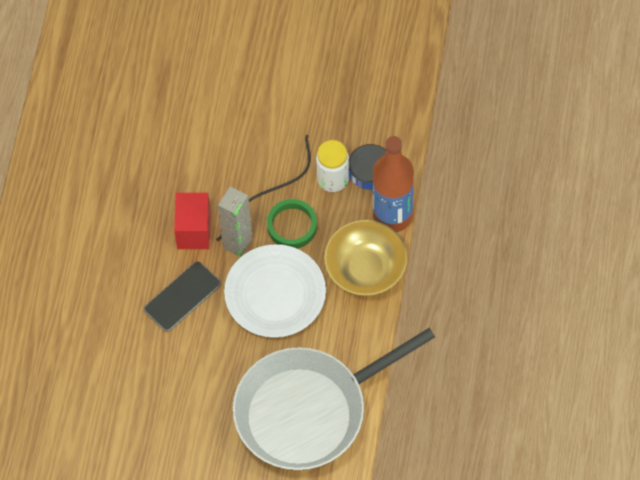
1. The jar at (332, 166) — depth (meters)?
About 5.11 m
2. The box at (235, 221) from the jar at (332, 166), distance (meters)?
About 0.23 m
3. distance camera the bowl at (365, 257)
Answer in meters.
About 5.15 m
